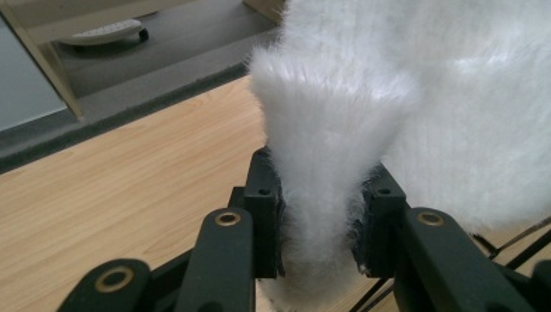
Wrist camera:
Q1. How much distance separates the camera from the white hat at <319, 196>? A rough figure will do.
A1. 8 centimeters.

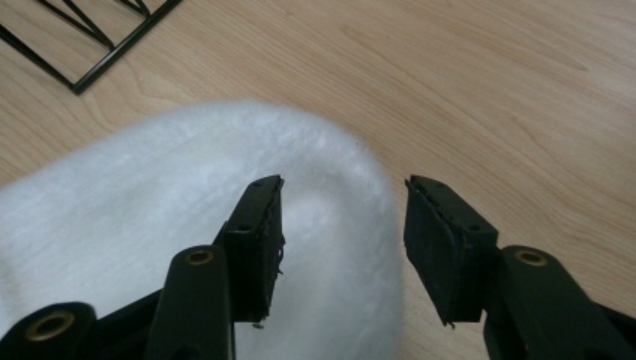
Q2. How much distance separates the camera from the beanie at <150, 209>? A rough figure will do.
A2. 15 centimeters.

